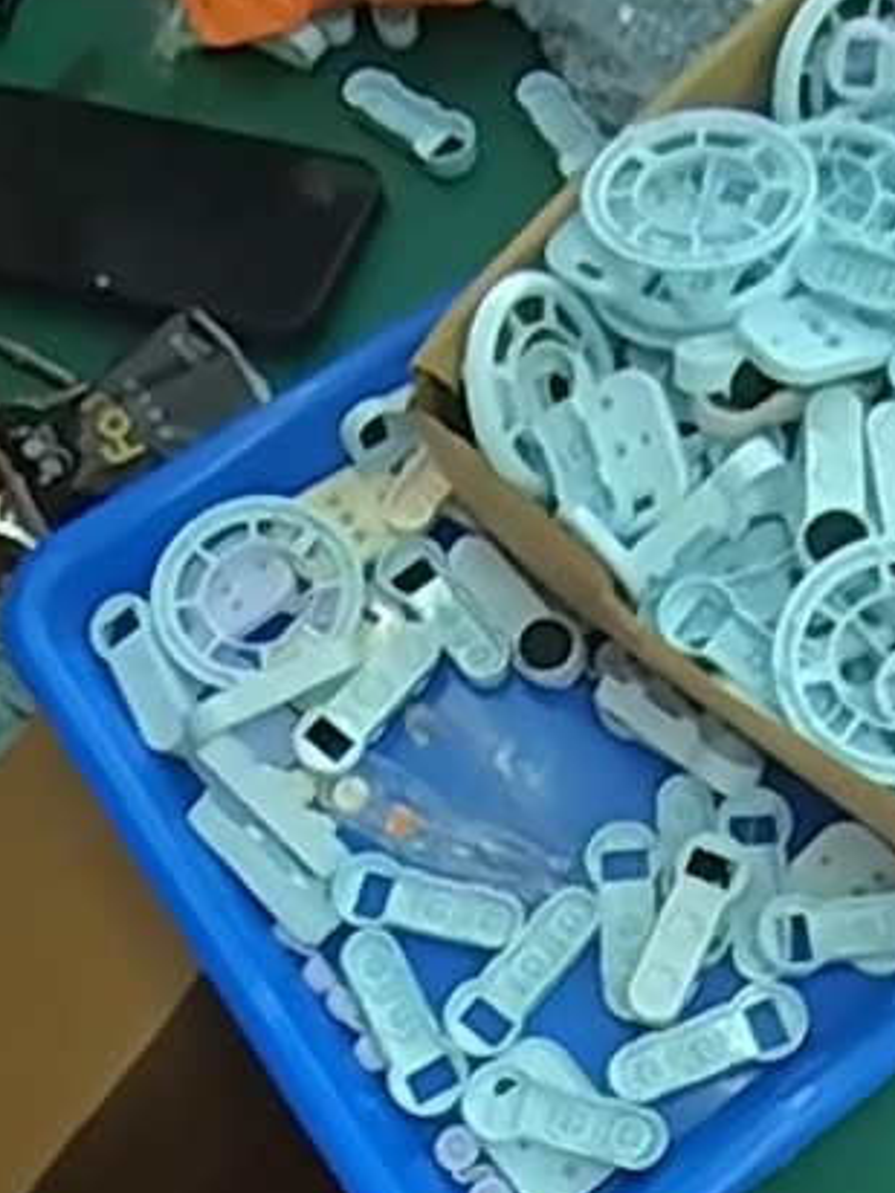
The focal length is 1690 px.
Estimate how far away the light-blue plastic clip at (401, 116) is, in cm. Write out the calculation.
Endpoints: (354, 70), (472, 169)
Real span ≈ 5.0 cm
Span in pixels = sqrt((472 - 354)^2 + (169 - 70)^2) = 154 px
Depth = focal length * real span / span in pixels = 1690 * 5.0 / 154 = 54.9 cm
